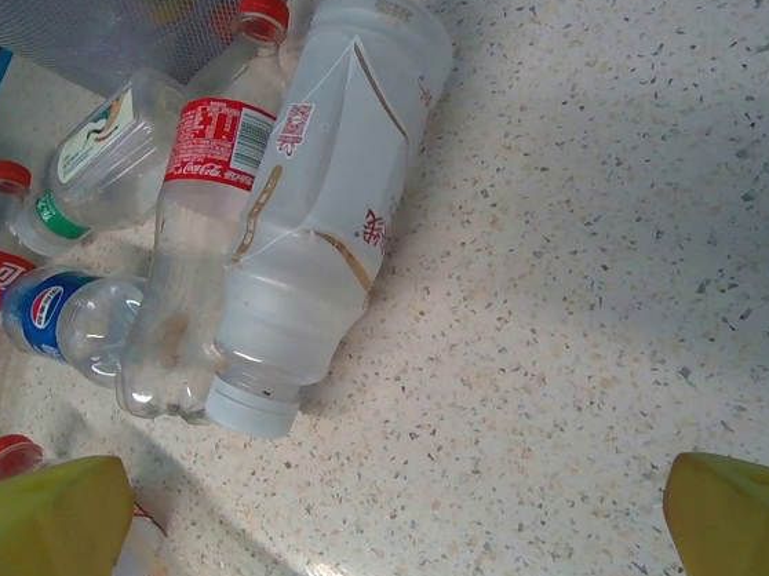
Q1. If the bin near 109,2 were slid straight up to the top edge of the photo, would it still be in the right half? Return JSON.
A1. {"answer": "no"}

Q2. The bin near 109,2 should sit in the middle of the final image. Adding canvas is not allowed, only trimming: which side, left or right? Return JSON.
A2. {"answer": "right"}

